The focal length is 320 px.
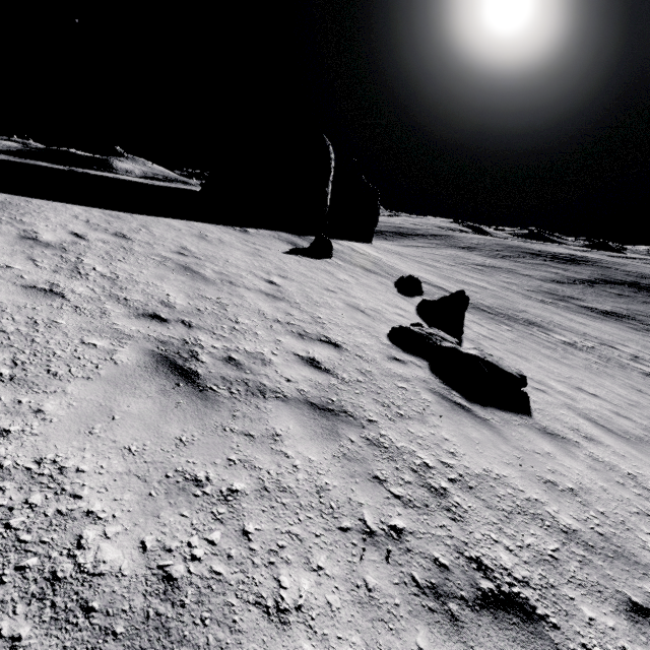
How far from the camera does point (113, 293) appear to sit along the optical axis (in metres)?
4.90

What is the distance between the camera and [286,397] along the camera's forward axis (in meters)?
3.84

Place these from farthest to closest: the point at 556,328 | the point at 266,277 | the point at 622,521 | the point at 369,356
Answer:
the point at 556,328 → the point at 266,277 → the point at 369,356 → the point at 622,521

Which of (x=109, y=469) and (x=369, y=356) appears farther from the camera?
(x=369, y=356)

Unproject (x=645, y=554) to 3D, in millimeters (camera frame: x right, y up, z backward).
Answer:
(3337, -2385, -3385)

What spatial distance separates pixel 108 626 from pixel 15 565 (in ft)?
1.92

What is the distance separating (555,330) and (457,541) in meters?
20.5

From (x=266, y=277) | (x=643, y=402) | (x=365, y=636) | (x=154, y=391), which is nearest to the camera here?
(x=365, y=636)

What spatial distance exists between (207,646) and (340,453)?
182cm

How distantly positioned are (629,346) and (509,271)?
23339 mm

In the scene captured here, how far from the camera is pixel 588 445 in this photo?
5.66 metres

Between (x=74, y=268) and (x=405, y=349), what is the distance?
6204mm

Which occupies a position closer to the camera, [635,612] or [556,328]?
[635,612]

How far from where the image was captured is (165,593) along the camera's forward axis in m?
1.75

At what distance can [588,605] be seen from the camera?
256 cm

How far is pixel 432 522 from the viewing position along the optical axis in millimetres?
2812

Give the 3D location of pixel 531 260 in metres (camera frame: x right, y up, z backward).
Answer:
(33.39, 10.42, -52.50)

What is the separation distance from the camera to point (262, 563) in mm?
2053

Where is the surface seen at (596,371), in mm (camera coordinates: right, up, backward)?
(10632, -1808, -12719)

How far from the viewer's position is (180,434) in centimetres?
279

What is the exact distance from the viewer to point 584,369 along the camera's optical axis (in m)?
12.5

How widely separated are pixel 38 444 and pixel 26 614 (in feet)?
3.70

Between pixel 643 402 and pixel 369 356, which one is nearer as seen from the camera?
pixel 369 356
